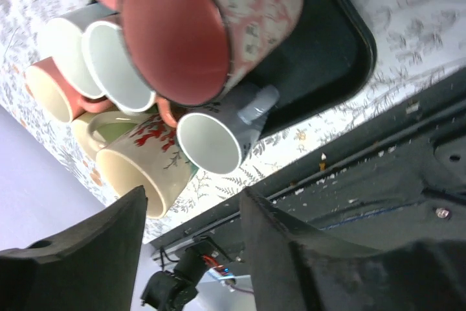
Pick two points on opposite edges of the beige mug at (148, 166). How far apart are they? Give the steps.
True size ~ 8.2 cm
Opposite edges: (125, 133), (173, 202)
Size in the image = sqrt((173 - 125)**2 + (202 - 133)**2) = 84 px
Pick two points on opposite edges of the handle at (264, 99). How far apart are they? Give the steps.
True size ~ 3.7 cm
Opposite edges: (243, 121), (276, 88)
Size in the image = sqrt((276 - 243)**2 + (121 - 88)**2) = 47 px
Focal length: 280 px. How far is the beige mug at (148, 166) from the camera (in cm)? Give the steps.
Distance from the camera = focal length * true size / size in the image = 280 * 8.2 / 84 = 27.3 cm
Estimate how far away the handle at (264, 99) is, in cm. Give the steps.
Distance from the camera = focal length * true size / size in the image = 280 * 3.7 / 47 = 22.0 cm
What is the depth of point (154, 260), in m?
0.895
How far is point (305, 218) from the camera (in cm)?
37.2
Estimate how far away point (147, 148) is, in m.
0.260
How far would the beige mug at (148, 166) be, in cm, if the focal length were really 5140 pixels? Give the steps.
Distance from the camera = focal length * true size / size in the image = 5140 * 8.2 / 84 = 501.8 cm
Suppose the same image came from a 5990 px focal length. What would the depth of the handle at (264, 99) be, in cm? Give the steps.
Distance from the camera = focal length * true size / size in the image = 5990 * 3.7 / 47 = 471.6 cm
